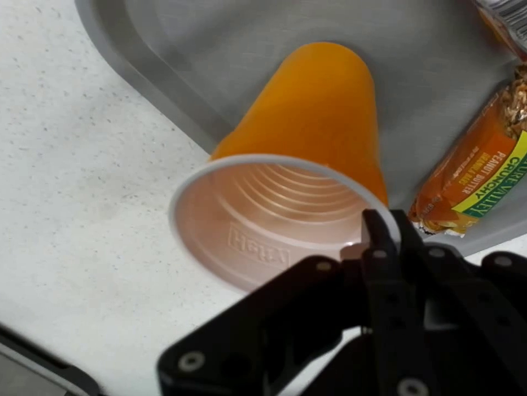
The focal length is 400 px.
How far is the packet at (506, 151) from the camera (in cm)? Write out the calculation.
Actual size ≈ 4.2 cm
Opposite edges: (476, 119), (526, 172)
Size in the image = √((526 - 476)² + (172 - 119)²) = 73 px
Depth = focal length · actual size / size in the image = 400 · 4.2 / 73 = 23.0 cm
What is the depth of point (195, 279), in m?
0.392
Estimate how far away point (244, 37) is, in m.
0.229
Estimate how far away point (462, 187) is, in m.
0.247
